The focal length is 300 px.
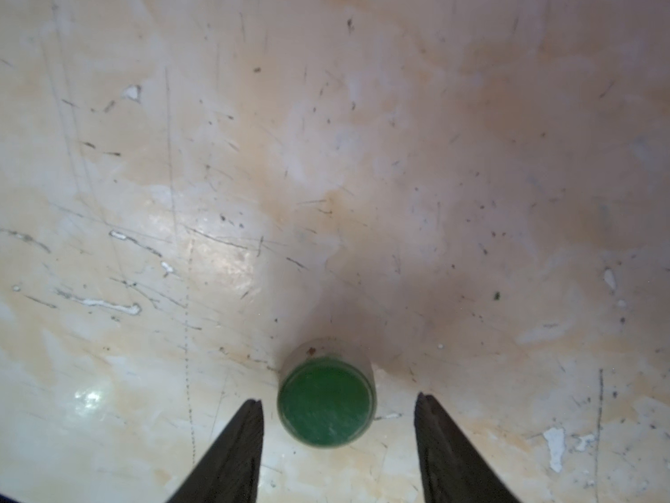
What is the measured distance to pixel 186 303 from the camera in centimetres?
10.2

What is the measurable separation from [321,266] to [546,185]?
7.6 cm

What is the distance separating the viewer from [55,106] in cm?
8.6

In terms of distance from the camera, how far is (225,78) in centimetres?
8.5

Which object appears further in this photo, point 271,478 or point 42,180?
point 271,478

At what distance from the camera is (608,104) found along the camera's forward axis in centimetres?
8.9

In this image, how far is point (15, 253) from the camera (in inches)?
3.80

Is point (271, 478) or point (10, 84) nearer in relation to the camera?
point (10, 84)

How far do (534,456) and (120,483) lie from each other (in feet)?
0.54

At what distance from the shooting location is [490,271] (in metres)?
0.10

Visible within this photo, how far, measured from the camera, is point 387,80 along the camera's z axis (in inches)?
3.38

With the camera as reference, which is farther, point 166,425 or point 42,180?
point 166,425

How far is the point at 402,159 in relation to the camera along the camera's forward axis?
9.1 centimetres

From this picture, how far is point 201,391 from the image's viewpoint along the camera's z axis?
0.363 ft

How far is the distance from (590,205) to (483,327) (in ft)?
0.16

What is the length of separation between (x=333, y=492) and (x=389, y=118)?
0.437ft

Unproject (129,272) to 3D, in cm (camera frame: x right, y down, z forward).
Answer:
(-6.7, 0.6, 9.9)

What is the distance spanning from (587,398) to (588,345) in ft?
0.07

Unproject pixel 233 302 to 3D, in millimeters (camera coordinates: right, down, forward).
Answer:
(-34, 16, 102)

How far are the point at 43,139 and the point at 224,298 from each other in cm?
6.8

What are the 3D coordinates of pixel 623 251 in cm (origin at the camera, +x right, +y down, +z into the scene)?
(9.7, 0.0, 10.0)
